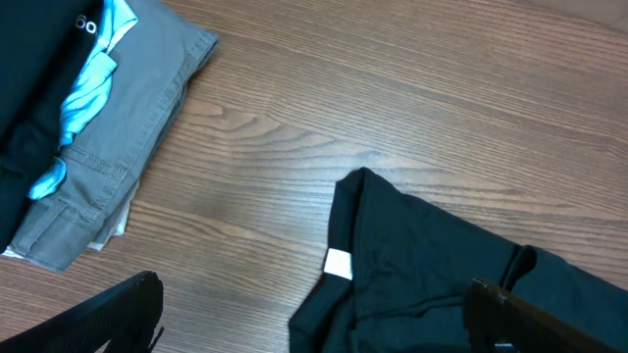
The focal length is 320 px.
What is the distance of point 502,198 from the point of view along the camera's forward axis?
388mm

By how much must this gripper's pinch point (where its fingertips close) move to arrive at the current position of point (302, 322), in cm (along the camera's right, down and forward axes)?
(-1.2, 12.0, 24.2)

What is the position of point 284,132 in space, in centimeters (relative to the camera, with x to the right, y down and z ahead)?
(-3.5, -5.1, 36.4)

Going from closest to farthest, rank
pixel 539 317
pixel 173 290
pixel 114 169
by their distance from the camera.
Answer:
pixel 539 317 < pixel 114 169 < pixel 173 290

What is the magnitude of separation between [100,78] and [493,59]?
0.443 meters

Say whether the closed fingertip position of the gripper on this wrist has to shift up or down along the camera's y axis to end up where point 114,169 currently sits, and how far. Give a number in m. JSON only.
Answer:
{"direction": "up", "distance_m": 0.041}

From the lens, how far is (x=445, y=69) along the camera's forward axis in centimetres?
39.8

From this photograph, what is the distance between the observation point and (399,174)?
37.5 centimetres

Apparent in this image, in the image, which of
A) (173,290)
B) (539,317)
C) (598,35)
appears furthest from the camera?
(598,35)

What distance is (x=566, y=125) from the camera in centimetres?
41.0

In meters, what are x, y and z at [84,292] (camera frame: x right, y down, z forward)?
(-0.234, 0.117, 0.321)

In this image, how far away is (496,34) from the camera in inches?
16.22

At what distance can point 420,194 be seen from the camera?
0.375 m

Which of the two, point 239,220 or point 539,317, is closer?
point 539,317

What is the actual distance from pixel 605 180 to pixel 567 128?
0.272ft

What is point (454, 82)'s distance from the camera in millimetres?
397

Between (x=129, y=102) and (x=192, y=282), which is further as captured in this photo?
(x=192, y=282)

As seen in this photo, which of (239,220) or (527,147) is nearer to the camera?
(239,220)

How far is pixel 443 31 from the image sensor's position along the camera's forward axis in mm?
403

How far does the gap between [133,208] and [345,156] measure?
0.237m

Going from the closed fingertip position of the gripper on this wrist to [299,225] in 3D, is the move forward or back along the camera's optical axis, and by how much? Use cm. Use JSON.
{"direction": "forward", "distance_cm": 25.9}

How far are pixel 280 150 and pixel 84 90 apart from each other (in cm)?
18.8

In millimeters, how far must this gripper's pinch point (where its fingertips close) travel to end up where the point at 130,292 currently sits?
48

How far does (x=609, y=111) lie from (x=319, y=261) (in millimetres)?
433

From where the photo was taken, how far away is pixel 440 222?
36.1 cm

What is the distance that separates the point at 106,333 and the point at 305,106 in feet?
1.062

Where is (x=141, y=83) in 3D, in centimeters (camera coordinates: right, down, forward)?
(-15.7, -8.5, 28.7)
